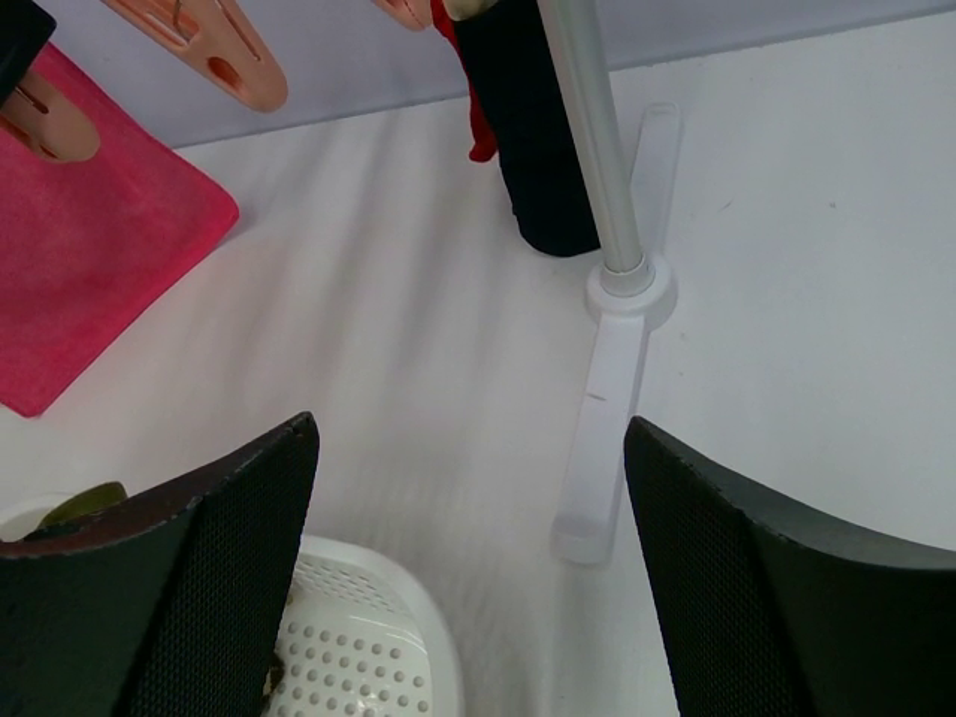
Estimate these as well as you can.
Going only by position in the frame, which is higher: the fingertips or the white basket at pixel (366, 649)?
the fingertips

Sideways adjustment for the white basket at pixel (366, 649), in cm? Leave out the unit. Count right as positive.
-6.2

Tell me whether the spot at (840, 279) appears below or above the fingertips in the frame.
above

